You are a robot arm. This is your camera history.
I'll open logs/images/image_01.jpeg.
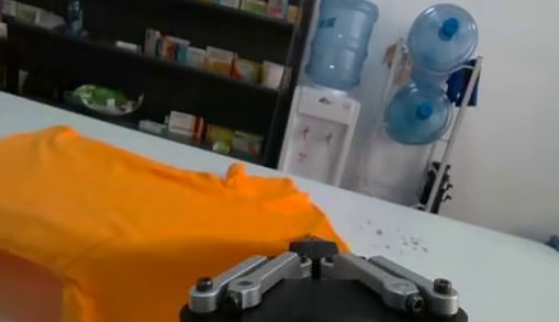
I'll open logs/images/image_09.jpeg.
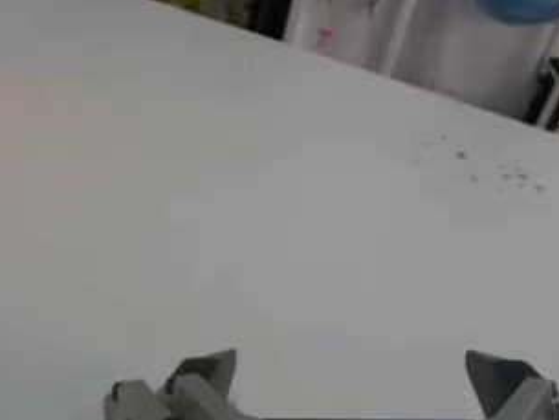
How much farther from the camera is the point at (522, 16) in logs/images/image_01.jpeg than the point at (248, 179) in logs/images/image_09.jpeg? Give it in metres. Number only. 1.25
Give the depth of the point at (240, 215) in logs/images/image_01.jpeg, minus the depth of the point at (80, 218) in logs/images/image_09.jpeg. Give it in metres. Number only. 0.20
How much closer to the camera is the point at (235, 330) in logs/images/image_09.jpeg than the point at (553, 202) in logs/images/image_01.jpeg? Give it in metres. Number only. 1.53
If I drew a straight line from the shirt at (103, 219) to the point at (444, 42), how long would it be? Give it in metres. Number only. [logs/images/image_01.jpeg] 1.35
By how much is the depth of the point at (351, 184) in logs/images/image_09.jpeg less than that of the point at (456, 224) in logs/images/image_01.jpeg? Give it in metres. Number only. 0.23
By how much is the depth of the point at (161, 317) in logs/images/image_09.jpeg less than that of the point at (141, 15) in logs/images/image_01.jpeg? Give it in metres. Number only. 1.72
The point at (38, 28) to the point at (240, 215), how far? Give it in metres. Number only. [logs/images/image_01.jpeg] 1.96
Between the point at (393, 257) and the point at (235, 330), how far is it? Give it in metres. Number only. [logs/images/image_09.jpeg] 0.12
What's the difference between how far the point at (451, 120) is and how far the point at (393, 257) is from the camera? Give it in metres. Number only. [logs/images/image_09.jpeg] 0.23
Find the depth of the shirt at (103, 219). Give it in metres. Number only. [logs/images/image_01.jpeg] 0.42
